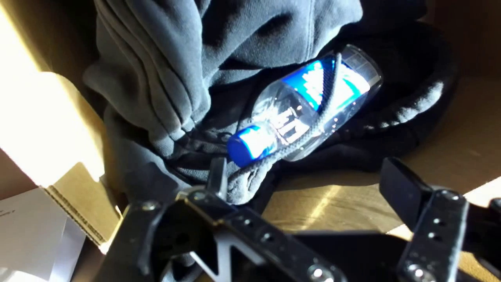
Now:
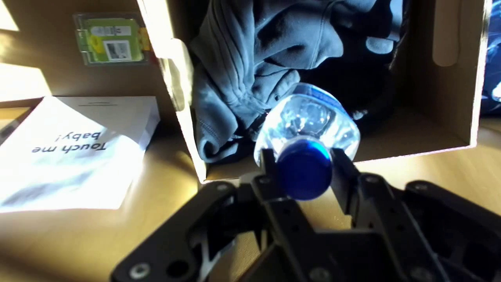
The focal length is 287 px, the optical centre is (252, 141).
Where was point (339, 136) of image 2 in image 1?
moved
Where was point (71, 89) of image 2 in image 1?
out of view
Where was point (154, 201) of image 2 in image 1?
out of view
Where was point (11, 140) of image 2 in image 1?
out of view
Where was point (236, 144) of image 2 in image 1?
hidden
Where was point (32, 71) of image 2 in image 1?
out of view
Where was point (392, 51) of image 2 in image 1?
out of view
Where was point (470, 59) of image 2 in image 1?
out of view
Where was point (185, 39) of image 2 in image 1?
[62, 71]
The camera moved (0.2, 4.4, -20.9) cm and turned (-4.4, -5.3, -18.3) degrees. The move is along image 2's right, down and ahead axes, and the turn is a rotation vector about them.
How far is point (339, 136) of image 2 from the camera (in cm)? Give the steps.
In image 1: it moved, so can't triangulate
Depth by eye: about 19.3 cm
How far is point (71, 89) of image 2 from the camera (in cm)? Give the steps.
In image 1: out of view, so can't triangulate
Depth by eye: about 62.2 cm
